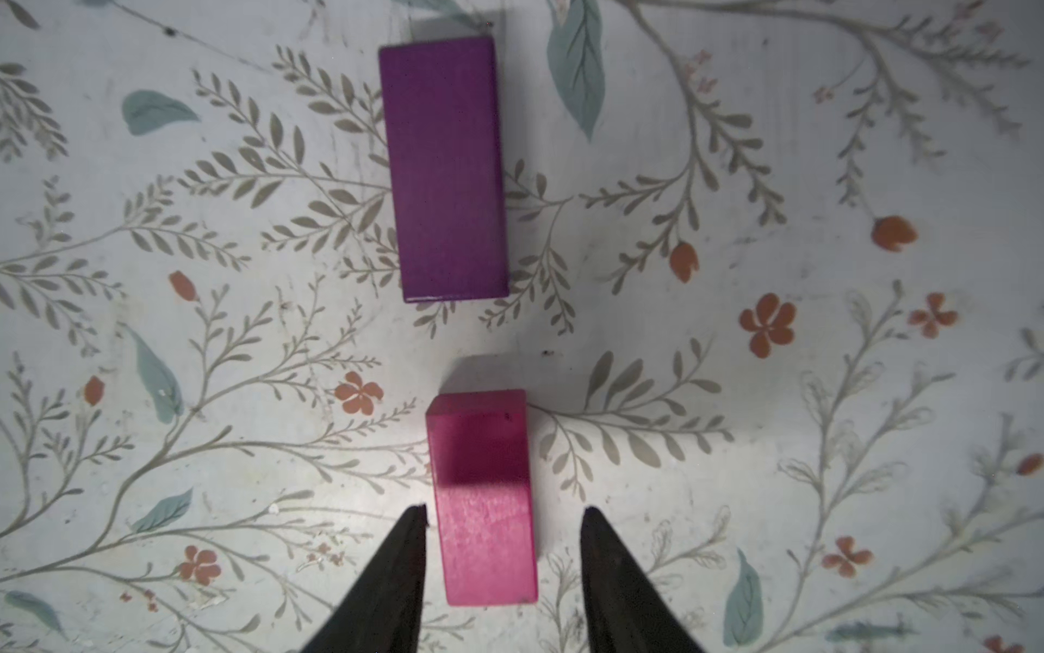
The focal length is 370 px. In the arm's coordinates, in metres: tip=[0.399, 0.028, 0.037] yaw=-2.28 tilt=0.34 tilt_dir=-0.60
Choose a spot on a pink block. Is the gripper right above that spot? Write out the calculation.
Pink block: at (476, 423)
Going straight down, the gripper lands at: (509, 504)
Error right in the image: about -0.009 m
Error up in the image: about 0.023 m
Image right, in the arm's axes = (cos(yaw), sin(yaw)) = (cos(-2.28), sin(-2.28)) = (-0.651, -0.759)
Image up, in the arm's axes = (-sin(yaw), cos(yaw)) = (0.759, -0.651)
Move = error right * image right + error up * image up = -0.009 * (-0.651, -0.759) + 0.023 * (0.759, -0.651) = (0.023, -0.008) m
New position = tip + move = (0.399, 0.028) + (0.023, -0.008) = (0.422, 0.020) m
Distance to move = sqrt(0.023^2 + (-0.008)^2) = 0.024 m
Lined up (within 0.02 m)? 0.024 >= 0.02, so no
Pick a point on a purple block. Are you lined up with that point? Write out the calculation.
Purple block: at (436, 78)
Going straight down, the gripper lands at: (509, 504)
Error right in the image: about -0.018 m
Error up in the image: about 0.106 m
Image right, in the arm's axes = (cos(yaw), sin(yaw)) = (cos(-2.28), sin(-2.28)) = (-0.651, -0.759)
Image up, in the arm's axes = (-sin(yaw), cos(yaw)) = (0.759, -0.651)
Move = error right * image right + error up * image up = -0.018 * (-0.651, -0.759) + 0.106 * (0.759, -0.651) = (0.092, -0.055) m
New position = tip + move = (0.399, 0.028) + (0.092, -0.055) = (0.491, -0.027) m
Distance to move = sqrt(0.092^2 + (-0.055)^2) = 0.107 m
Lined up (within 0.02 m)? 0.107 >= 0.02, so no
